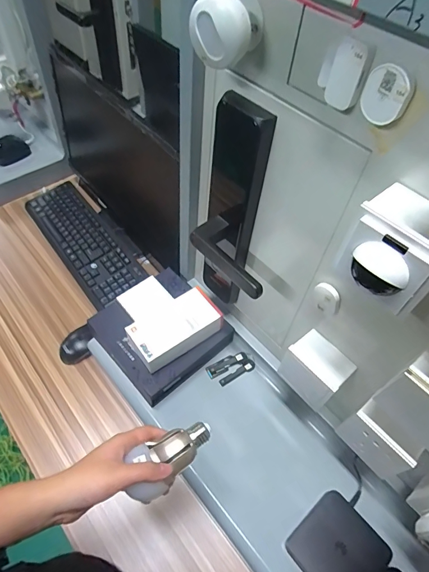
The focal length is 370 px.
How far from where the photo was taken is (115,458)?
15.48 inches

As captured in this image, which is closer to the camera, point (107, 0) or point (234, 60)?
point (234, 60)

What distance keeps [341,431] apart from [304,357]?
4.97 inches

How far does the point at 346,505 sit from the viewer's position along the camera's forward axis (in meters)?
0.571

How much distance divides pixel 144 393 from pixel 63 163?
0.764m

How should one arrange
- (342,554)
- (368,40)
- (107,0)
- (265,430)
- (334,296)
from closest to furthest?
(368,40)
(334,296)
(342,554)
(265,430)
(107,0)

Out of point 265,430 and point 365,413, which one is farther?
point 265,430

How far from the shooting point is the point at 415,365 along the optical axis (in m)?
0.391

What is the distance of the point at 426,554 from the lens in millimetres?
555

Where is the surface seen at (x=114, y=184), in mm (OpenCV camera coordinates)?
(-319, -327, 1197)

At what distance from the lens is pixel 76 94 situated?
105.9cm

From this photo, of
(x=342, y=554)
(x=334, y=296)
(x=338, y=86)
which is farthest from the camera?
(x=342, y=554)

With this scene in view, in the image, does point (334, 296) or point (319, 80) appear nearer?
point (319, 80)

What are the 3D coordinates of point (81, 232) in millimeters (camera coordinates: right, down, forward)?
(-347, -140, 972)

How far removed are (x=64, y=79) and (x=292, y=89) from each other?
34.32 inches

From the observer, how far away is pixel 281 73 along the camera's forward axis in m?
0.387

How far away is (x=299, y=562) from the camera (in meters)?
0.549

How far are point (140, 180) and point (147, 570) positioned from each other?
40.01 inches

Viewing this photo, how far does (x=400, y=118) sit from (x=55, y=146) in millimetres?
1085

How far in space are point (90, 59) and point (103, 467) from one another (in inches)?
53.70

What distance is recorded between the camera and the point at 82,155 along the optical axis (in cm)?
113.0

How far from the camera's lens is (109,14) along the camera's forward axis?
1005 millimetres

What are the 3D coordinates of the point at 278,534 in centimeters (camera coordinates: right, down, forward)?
(11.8, 45.9, 69.0)
